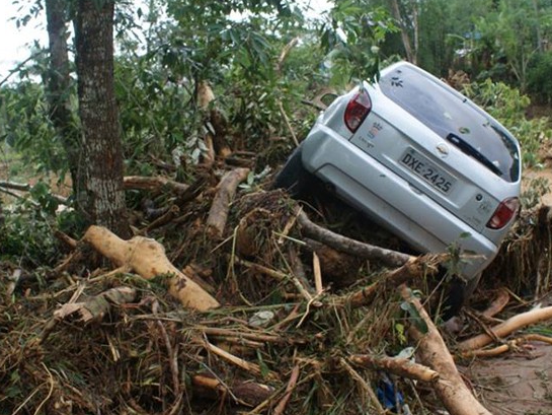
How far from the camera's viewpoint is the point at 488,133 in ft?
21.0

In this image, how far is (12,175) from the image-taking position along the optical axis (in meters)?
10.7

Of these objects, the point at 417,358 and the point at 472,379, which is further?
the point at 472,379

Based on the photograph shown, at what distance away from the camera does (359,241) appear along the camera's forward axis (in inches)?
224

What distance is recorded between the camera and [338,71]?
5979 mm

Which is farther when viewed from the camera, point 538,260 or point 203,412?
point 538,260

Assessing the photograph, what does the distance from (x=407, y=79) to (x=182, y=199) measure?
211 centimetres

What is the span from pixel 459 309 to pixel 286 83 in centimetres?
300

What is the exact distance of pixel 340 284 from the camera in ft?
18.5

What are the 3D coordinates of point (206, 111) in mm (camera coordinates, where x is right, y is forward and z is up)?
(-665, 7347, 916)

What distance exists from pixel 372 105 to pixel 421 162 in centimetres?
59

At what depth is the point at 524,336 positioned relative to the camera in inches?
242

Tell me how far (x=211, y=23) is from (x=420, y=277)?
312cm

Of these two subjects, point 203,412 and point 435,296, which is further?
point 435,296

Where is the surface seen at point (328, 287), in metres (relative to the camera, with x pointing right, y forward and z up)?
(0.34, 5.07, -0.52)

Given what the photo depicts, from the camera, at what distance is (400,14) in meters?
26.6

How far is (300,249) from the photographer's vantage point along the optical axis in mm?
5575

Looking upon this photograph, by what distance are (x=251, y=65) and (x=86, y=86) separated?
6.46 ft

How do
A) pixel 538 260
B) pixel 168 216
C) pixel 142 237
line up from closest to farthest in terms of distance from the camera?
pixel 142 237 < pixel 168 216 < pixel 538 260

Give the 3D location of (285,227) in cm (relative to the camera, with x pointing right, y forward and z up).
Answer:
(6, 551, -14)

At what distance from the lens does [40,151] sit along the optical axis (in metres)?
6.88

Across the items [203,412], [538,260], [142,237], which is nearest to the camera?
[203,412]

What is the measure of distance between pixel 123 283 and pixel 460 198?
2.69 m
